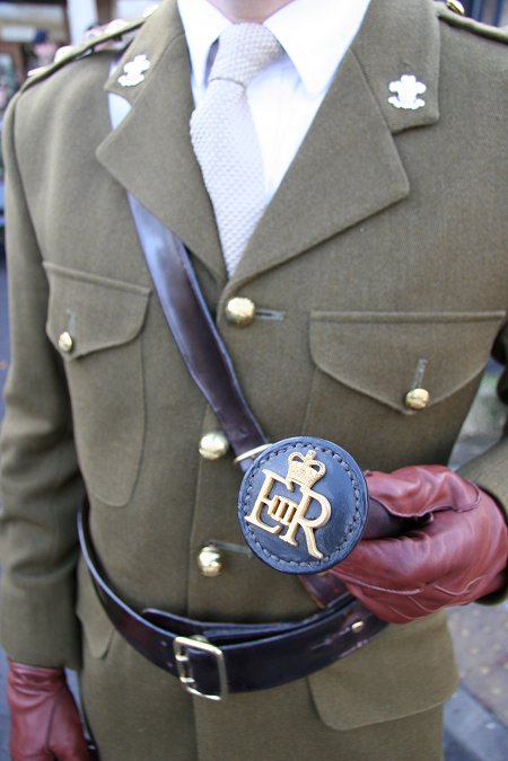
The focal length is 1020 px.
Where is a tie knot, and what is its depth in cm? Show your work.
Location: (244, 52)
Endpoints: (210, 77), (272, 34)
Span in pixels = sqrt((272 - 210)^2 + (77 - 34)^2) = 75 px
Physical span ≈ 5.2 cm
Depth = focal length * physical span / span in pixels = 1020 * 5.2 / 75 = 70.7 cm
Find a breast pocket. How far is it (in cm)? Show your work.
Location: (102, 374)
Endpoints: (86, 273), (120, 505)
Span in pixels = sqrt((120 - 86)^2 + (505 - 273)^2) = 234 px
Physical span ≈ 17.4 cm
Depth = focal length * physical span / span in pixels = 1020 * 17.4 / 234 = 75.8 cm
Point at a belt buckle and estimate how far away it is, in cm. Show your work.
Location: (187, 667)
Endpoints: (180, 637), (221, 699)
Span in pixels = sqrt((221 - 180)^2 + (699 - 637)^2) = 74 px
Physical span ≈ 5.5 cm
Depth = focal length * physical span / span in pixels = 1020 * 5.5 / 74 = 75.8 cm
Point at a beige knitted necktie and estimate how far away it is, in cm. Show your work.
Location: (234, 134)
Endpoints: (229, 274), (238, 24)
Span in pixels = sqrt((238 - 229)^2 + (274 - 24)^2) = 250 px
Physical span ≈ 17.2 cm
Depth = focal length * physical span / span in pixels = 1020 * 17.2 / 250 = 70.2 cm
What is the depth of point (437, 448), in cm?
74.2
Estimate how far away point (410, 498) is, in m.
0.66
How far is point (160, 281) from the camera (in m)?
0.71
